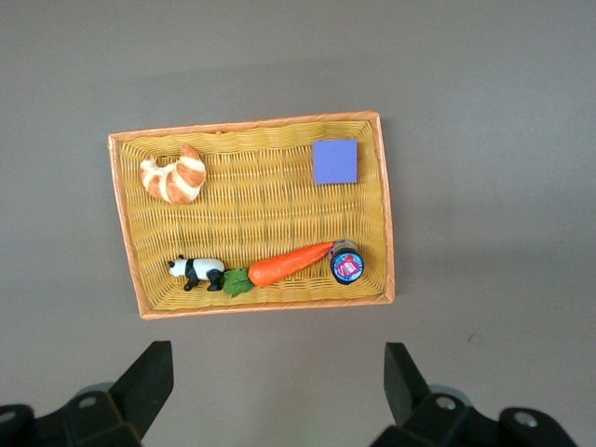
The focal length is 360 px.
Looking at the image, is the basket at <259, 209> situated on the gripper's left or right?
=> Left, judging by the image.
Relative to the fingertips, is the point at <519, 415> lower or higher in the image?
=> The point at <519, 415> is lower in the image.
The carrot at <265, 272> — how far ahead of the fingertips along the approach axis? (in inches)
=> Estimated 15.6 in.
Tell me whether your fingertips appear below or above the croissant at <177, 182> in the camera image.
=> In the camera image, the fingertips are below the croissant at <177, 182>.
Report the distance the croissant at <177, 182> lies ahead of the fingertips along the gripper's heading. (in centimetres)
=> 38.0 cm from the fingertips.
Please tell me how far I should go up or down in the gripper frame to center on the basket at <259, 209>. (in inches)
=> The up/down move of the end effector in its own frame that lines it up with the basket at <259, 209> is 2.2 in up.
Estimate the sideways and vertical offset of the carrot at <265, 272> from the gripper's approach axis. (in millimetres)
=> The gripper should go 45 mm left and 42 mm down.
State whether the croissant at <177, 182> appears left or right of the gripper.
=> I'd say left.
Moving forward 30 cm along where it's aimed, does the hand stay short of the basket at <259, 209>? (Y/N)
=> Y.
